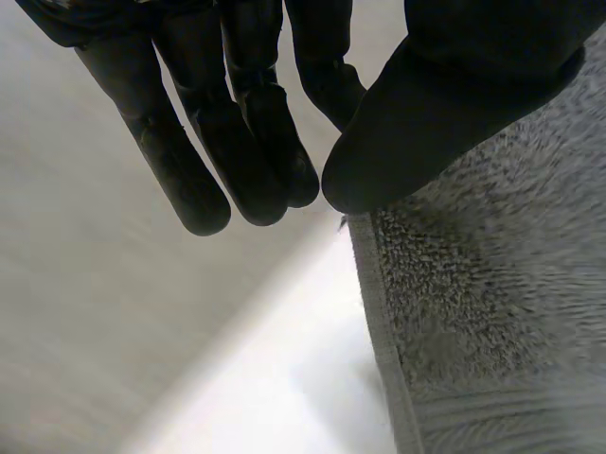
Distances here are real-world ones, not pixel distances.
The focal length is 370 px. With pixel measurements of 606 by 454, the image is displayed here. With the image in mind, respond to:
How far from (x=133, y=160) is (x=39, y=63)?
160mm

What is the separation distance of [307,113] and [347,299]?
32.5 centimetres

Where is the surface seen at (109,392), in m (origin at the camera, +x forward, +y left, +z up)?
(0.550, 0.290, -0.244)

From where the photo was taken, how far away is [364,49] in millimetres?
657

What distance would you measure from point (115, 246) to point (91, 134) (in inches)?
6.22

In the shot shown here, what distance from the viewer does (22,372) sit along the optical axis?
19.89 inches

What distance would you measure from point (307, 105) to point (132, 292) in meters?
0.41

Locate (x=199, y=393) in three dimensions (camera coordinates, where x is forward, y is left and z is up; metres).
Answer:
(0.548, 0.155, -0.243)

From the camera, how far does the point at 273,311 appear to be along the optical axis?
0.58 m

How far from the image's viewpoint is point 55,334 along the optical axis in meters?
0.52

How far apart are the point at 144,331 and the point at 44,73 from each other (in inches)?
14.93

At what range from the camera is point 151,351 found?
22.31 inches

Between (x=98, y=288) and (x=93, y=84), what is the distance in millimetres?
283

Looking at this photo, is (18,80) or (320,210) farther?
(320,210)

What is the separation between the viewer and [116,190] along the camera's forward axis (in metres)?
0.53

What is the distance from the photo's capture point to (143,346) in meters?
0.56

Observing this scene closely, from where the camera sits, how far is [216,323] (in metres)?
0.60

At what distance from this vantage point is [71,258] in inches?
20.17

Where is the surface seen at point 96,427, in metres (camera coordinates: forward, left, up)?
(0.548, 0.309, -0.295)
